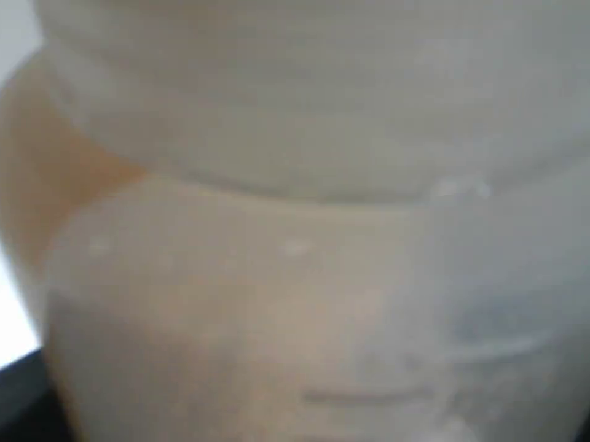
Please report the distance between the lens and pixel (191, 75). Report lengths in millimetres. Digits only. 276
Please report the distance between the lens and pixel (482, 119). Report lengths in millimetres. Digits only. 307
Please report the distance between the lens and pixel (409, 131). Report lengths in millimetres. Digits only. 294
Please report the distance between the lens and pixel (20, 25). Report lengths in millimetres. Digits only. 212
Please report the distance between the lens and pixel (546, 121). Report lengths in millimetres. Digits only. 325
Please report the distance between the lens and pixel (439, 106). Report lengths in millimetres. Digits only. 297
